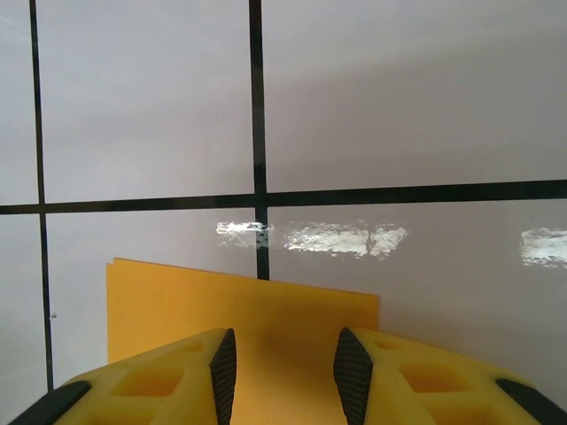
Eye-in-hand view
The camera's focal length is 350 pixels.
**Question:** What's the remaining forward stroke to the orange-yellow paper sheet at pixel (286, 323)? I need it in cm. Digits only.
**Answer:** 0.7

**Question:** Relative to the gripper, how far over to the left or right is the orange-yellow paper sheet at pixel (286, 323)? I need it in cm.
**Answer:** left: 0.1

